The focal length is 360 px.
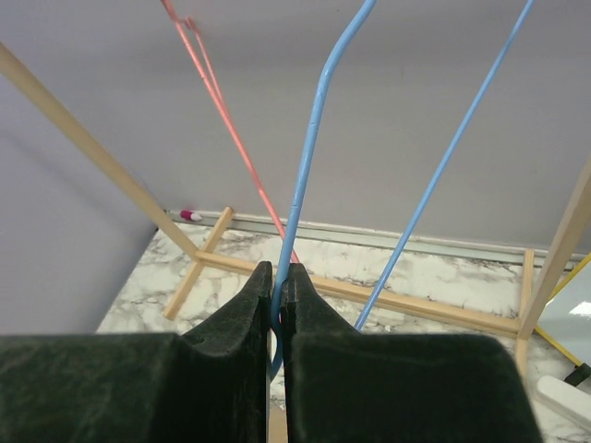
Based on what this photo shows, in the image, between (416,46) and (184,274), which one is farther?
(184,274)

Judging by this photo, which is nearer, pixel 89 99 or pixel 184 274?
pixel 89 99

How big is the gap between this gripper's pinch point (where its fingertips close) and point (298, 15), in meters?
0.352

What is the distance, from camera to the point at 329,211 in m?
0.710

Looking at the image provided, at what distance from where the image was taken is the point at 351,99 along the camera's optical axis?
1.539 feet

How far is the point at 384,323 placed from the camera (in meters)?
0.585

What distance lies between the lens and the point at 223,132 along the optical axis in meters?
0.615

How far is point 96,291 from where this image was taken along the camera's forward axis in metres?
0.806

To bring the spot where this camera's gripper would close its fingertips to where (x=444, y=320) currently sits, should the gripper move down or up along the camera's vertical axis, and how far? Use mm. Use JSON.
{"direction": "down", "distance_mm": 130}

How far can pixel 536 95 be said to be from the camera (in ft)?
1.253

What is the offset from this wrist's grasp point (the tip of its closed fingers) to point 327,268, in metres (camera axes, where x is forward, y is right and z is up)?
(0.531, 0.063, -0.066)

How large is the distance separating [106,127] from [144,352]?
32.13 inches

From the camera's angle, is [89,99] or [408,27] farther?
[89,99]

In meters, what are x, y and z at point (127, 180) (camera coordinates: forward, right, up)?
(0.586, -0.274, 0.069)

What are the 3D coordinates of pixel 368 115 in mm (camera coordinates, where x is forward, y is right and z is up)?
(482, 95, 143)

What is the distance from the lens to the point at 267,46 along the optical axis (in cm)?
44.5

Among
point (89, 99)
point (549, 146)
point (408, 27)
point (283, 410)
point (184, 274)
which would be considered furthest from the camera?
point (184, 274)

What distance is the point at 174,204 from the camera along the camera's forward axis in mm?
925

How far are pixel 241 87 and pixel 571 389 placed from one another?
56.9 cm

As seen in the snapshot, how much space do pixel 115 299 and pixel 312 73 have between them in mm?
666

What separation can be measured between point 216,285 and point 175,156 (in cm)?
27.4

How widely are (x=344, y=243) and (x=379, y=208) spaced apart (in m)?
0.104

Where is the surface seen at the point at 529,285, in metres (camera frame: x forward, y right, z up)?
(0.528, 0.341, -0.092)

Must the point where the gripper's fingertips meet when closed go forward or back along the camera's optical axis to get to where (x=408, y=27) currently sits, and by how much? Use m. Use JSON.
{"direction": "forward", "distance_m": 0.220}

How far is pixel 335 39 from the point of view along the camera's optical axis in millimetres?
407

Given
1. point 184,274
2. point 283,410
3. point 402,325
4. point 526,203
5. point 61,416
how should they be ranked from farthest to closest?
point 184,274
point 402,325
point 526,203
point 283,410
point 61,416

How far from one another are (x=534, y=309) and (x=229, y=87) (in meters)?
0.486
